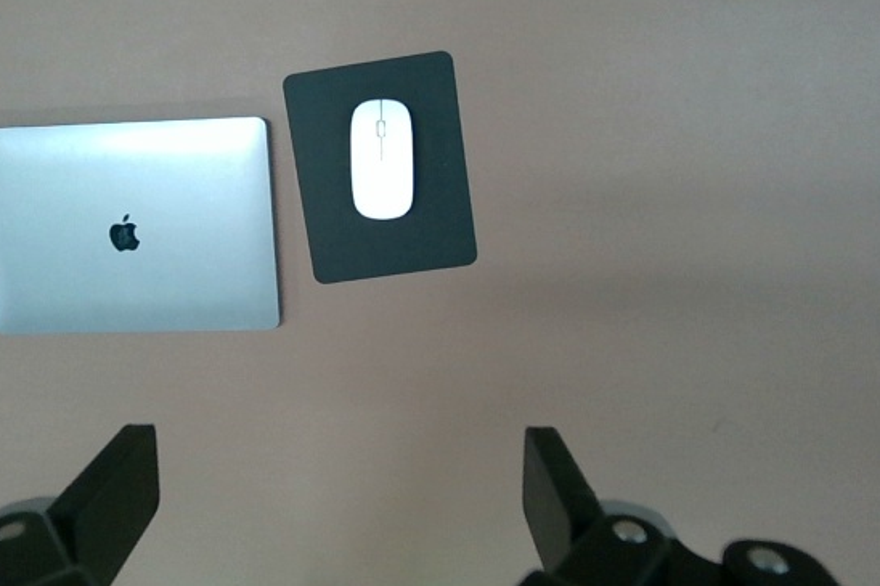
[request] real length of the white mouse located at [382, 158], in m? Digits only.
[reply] 0.112
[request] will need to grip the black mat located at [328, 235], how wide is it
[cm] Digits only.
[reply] 16.3
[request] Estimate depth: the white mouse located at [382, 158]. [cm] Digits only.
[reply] 58.8
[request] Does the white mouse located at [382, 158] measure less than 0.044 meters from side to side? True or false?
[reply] False
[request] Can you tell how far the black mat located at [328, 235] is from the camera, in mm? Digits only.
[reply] 622
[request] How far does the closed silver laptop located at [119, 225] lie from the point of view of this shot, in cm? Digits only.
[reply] 62.0
